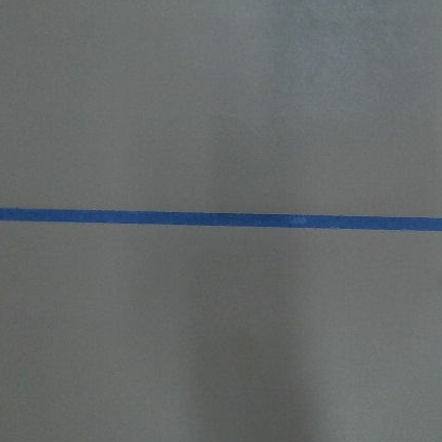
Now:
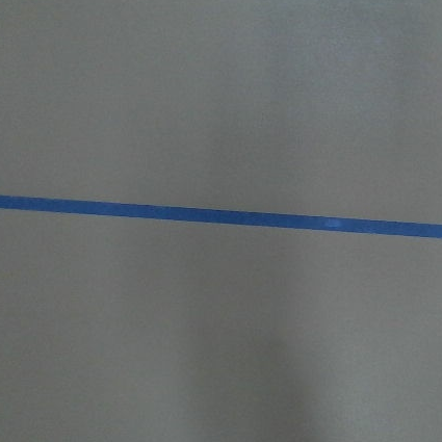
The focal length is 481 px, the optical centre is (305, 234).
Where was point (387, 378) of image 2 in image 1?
[357, 367]
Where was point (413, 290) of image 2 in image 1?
[378, 281]
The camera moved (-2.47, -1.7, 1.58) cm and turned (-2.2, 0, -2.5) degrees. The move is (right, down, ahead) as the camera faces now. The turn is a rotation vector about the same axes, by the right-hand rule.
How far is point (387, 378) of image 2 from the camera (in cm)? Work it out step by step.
Same point in image 1: (357, 367)
Lens distortion: small
Without the rotation = (357, 367) rotated by (2.2, 0, 2.5) degrees = (351, 349)
Disparity in x = 351 - 387 = -36 px
Pixels from centre = 351 - 305 = 46 px
Depth = (focal length * move right - pixels from centre * move ahead) / disparity = (481 * (-2.47) - 46 * 1.58) / (-36) = (-1188.07 - 72.68) / (-36) = -1260.75 / (-36) = 35.0 cm
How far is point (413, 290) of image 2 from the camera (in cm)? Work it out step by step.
Same point in image 1: (378, 281)
Lens distortion: small
Without the rotation = (378, 281) rotated by (2.2, 0, 2.5) degrees = (376, 266)
Disparity in x = 376 - 413 = -37 px
Pixels from centre = 376 - 305 = 71 px
Depth = (focal length * move right - pixels from centre * move ahead) / disparity = (481 * (-2.47) - 71 * 1.58) / (-37) = (-1188.07 - 112.18) / (-37) = -1300.25 / (-37) = 35.1 cm
